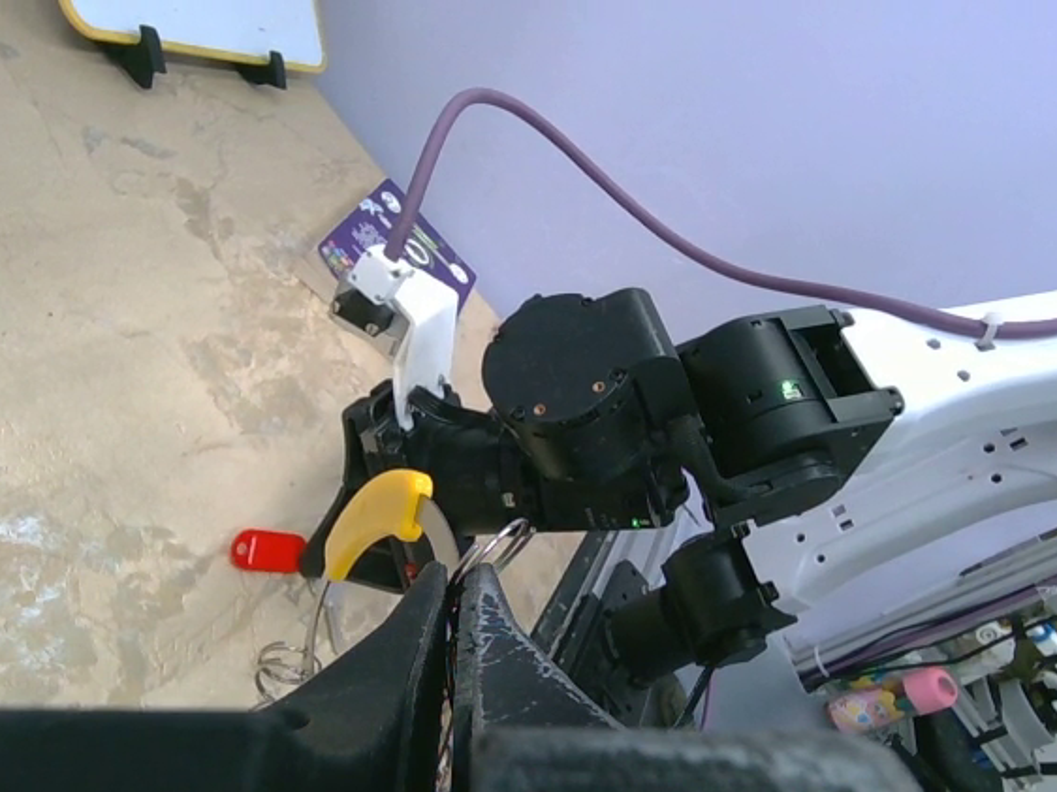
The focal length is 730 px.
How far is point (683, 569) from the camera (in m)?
0.531
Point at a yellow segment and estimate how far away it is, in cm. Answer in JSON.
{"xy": [384, 508], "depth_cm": 19.0}
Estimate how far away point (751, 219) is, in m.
0.699
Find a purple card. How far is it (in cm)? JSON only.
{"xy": [363, 230], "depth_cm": 62.2}
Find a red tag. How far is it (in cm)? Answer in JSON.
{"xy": [258, 550], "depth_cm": 38.9}
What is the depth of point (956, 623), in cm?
75.3
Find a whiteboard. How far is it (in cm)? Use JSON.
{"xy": [241, 29], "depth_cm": 61.9}
